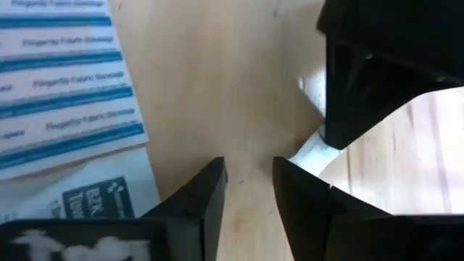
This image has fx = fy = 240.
Would the left arm have the shorter reach to the striped strip packet @ (61, 80), if arms stood at the photo's left and right edges?
yes
Suppose the photo is turned upside down. Does the striped strip packet @ (61, 80) end up nearer the top than the dark-printed packet @ (101, 199)?
no
